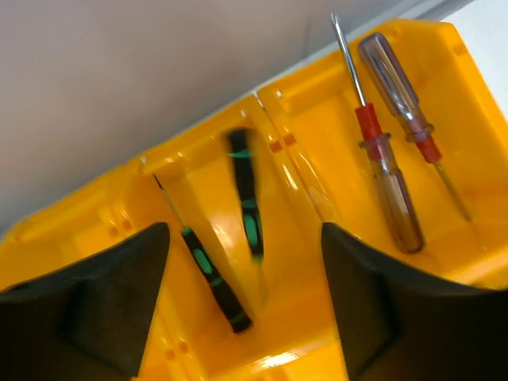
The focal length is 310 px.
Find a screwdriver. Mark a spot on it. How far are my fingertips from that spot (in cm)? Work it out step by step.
Where the fingertips would meet: pixel (243, 228), depth ≈ 14.9 cm
Screwdriver: pixel (226, 299), depth ≈ 24.8 cm
Forward = object depth − fingertip depth = 24.8 − 14.9 = 9.9 cm
Right of the fingertips ≈ -1.8 cm
Down from the fingertips ≈ 6.8 cm
Straight-line distance = √(forward² + right² + down²) = √(9.9² + (-1.8)² + 6.8²) = 12.1 cm
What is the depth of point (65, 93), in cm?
18.3
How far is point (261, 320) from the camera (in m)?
0.255
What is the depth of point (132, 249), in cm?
10.7
